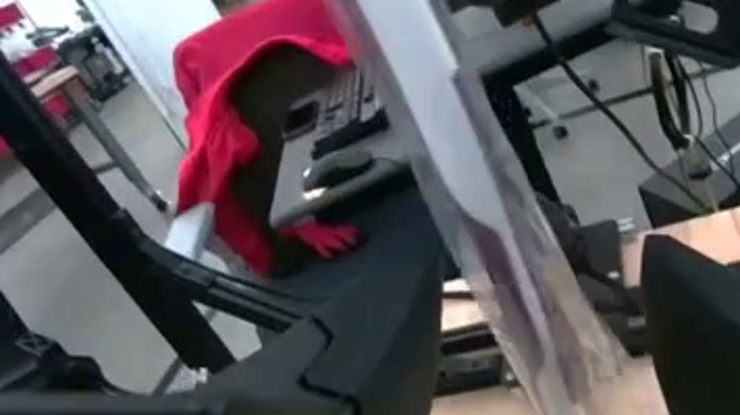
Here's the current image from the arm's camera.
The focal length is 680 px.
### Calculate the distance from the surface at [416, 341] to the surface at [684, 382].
About 0.1ft.

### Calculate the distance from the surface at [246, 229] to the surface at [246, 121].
About 0.9ft.

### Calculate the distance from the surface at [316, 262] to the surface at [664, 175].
About 3.2ft.

